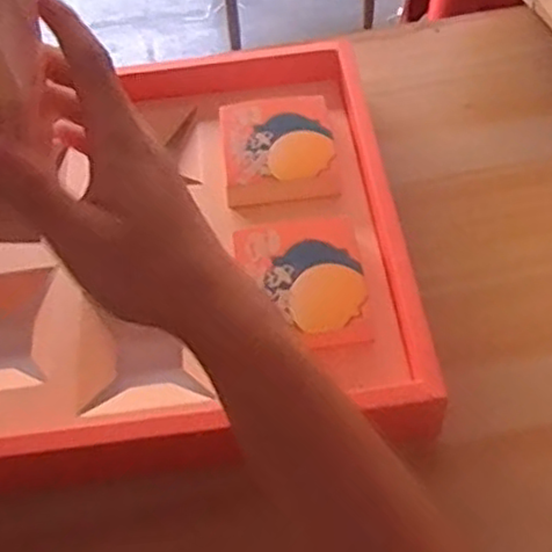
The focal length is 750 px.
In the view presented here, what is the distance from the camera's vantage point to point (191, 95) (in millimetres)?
640

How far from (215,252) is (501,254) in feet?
1.02

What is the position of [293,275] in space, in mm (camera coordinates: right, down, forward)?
(12, -2, 507)

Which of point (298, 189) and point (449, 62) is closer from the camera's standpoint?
point (298, 189)

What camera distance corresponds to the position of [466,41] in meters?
0.71

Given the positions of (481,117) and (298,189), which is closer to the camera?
(298,189)

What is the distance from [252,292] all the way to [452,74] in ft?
1.42

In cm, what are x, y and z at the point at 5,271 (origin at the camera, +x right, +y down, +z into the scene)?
(-19.5, -0.5, 54.4)

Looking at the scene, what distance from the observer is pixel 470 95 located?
2.203 feet

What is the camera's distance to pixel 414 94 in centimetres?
66.1

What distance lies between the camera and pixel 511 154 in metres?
0.63

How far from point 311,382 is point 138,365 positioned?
0.21 meters

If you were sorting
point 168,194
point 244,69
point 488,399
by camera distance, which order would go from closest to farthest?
point 168,194 < point 488,399 < point 244,69

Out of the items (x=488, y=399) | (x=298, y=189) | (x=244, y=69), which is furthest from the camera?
(x=244, y=69)

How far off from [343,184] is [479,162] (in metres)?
0.13

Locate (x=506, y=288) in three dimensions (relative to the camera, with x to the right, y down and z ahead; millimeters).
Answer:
(169, 7, 557)

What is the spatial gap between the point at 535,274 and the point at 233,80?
0.30 meters

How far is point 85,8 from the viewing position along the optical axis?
2.00 meters

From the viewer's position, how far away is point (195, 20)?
1961 mm

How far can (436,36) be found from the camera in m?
0.72

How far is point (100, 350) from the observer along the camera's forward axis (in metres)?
0.53

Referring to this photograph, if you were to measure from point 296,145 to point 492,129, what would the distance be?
0.641 ft
